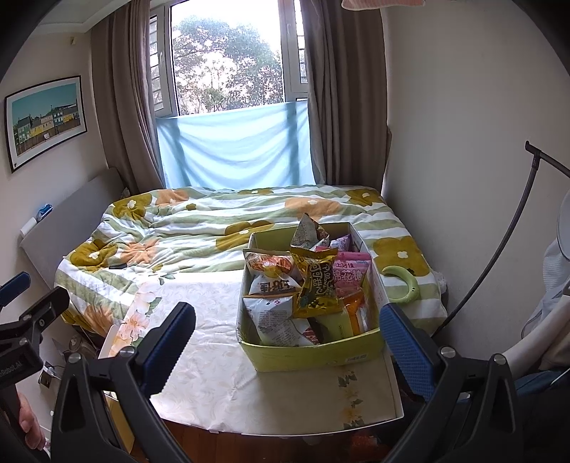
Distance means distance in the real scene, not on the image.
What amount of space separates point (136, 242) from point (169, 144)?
2.979 ft

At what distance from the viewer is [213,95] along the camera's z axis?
1328 mm

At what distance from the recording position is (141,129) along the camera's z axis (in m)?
1.201

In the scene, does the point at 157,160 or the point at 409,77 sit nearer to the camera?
the point at 409,77

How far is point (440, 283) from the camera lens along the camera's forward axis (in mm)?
808

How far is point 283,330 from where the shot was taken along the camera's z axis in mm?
308

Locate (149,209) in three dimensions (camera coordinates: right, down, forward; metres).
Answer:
(-0.924, -0.227, 1.251)

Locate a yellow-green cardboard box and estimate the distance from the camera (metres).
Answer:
(314, 353), 0.304 metres

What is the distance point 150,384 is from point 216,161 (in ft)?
5.924

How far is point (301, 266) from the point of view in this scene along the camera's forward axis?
0.355m

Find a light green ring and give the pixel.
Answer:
(401, 281)

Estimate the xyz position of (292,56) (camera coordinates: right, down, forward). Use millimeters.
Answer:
(46, -1365, 1160)

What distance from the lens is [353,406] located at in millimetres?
298

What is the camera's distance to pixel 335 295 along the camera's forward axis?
0.354 metres

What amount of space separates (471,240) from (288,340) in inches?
32.46

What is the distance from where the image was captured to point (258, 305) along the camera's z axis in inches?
13.15

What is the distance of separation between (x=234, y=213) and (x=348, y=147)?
93.0 centimetres

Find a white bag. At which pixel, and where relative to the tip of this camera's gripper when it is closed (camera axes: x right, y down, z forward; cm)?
(274, 313), offset (-1.8, 6.7, 18.0)

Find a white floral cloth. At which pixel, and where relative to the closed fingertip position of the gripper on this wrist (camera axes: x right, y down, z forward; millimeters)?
[214, 342], offset (-162, 184, 304)

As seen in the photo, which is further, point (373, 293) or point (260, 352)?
point (373, 293)

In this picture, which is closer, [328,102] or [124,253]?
[124,253]

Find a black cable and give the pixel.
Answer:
(502, 244)

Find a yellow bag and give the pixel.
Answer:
(315, 281)
